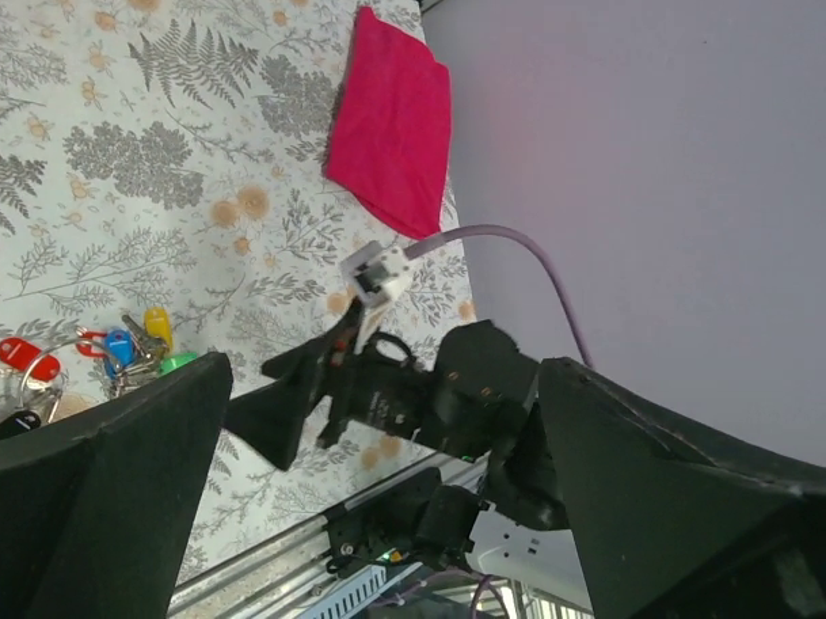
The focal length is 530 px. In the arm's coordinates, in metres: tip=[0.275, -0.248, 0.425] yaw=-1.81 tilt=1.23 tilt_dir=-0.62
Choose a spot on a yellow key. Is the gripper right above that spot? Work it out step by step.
Yellow key: pixel (158, 326)
Spot straight below the gripper: (24, 386)
Offset right in the image ≈ 0.102 m
Offset up in the image ≈ 0.060 m
Image right, in the arm's axes = (cos(yaw), sin(yaw)) = (cos(-1.81), sin(-1.81)) = (-0.237, -0.972)
Image up, in the arm's axes = (-sin(yaw), cos(yaw)) = (0.972, -0.237)
Move = offset right · image right + offset up · image up = 0.102 · (-0.237, -0.972) + 0.060 · (0.972, -0.237) = (0.034, -0.113) m
Target = tip + move = (0.275, -0.248) + (0.034, -0.113) = (0.309, -0.361) m
Length of the move = √(0.034² + (-0.113)²) = 0.118 m
Lined up (within 0.02 m)? 0.118 ≥ 0.02, so no
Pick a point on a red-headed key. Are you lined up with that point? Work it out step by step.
Red-headed key: pixel (16, 353)
Spot straight below the gripper: (24, 386)
Offset right in the image ≈ -0.008 m
Offset up in the image ≈ 0.026 m
Image right, in the arm's axes = (cos(yaw), sin(yaw)) = (cos(-1.81), sin(-1.81)) = (-0.237, -0.972)
Image up, in the arm's axes = (-sin(yaw), cos(yaw)) = (0.972, -0.237)
Move = offset right · image right + offset up · image up = -0.008 · (-0.237, -0.972) + 0.026 · (0.972, -0.237) = (0.027, 0.002) m
Target = tip + move = (0.275, -0.248) + (0.027, 0.002) = (0.302, -0.246) m
Length of the move = √(0.027² + 0.002²) = 0.027 m
Lined up (within 0.02 m)? 0.027 ≥ 0.02, so no
